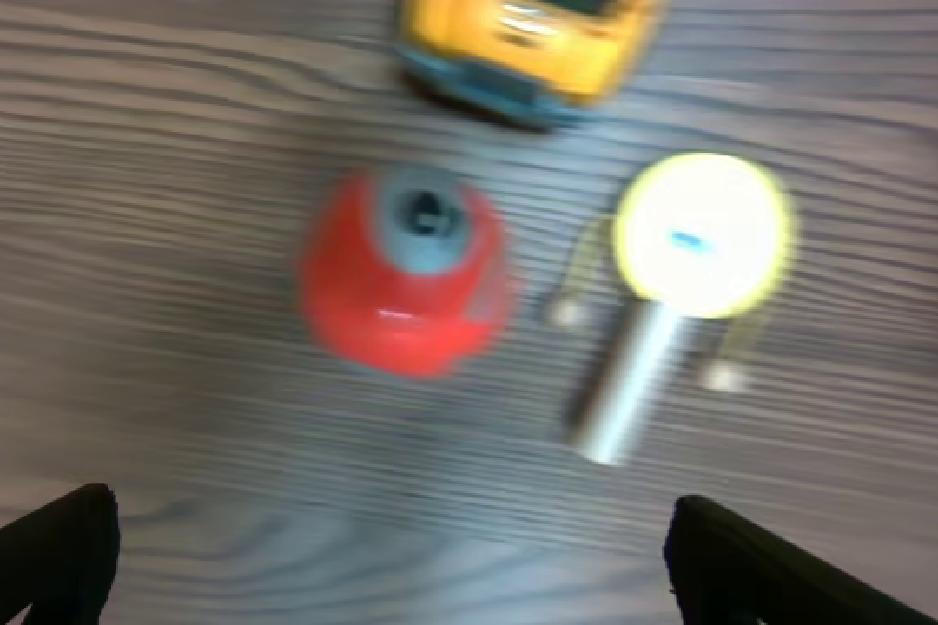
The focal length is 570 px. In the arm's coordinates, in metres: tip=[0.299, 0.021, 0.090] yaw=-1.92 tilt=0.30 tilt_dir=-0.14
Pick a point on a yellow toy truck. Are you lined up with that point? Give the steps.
Yellow toy truck: at (527, 58)
Spot straight below the gripper: (413, 367)
Offset right in the picture ~ 0.027 m
Offset up in the picture ~ 0.089 m
Picture right, in the arm's axes = (cos(yaw), sin(yaw)) = (cos(-1.92), sin(-1.92)) = (-0.342, -0.940)
Picture up, in the arm's axes = (-sin(yaw), cos(yaw)) = (0.940, -0.342)
Move = offset right * picture right + offset up * picture up = 0.027 * (-0.342, -0.940) + 0.089 * (0.940, -0.342) = (0.074, -0.056) m
New position = tip + move = (0.299, 0.021) + (0.074, -0.056) = (0.373, -0.035) m
Length of the move = sqrt(0.074**2 + (-0.056)**2) = 0.093 m
Lined up (within 0.02 m)? 0.093 >= 0.02, so no
